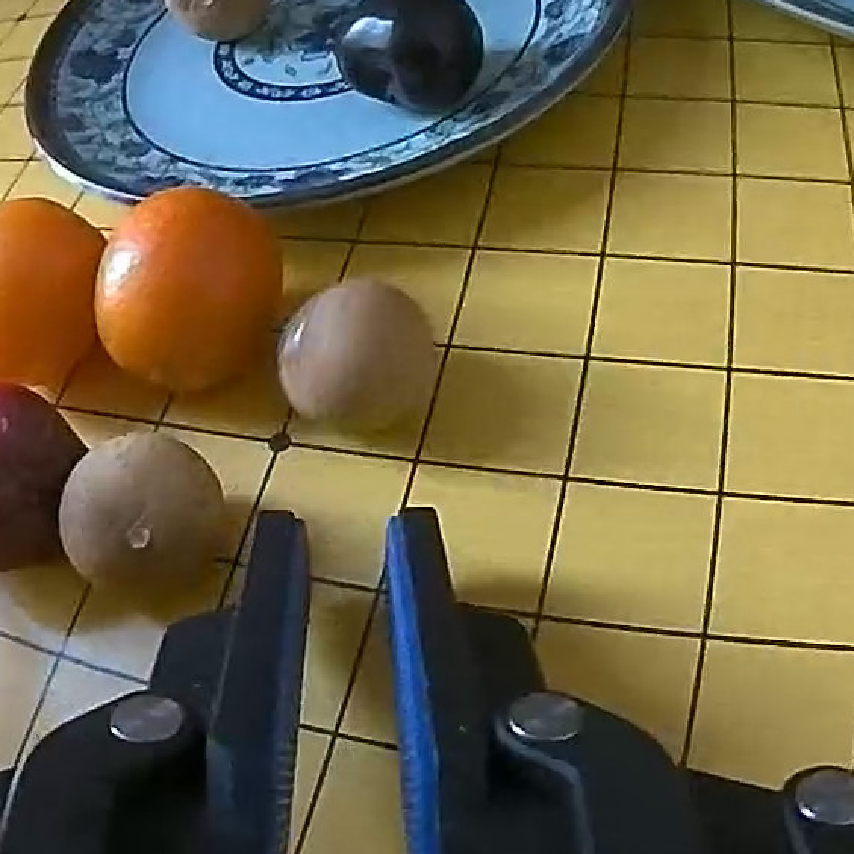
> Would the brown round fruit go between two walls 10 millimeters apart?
No.
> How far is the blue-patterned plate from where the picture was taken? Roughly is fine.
219 millimeters.
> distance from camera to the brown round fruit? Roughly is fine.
125 millimeters.
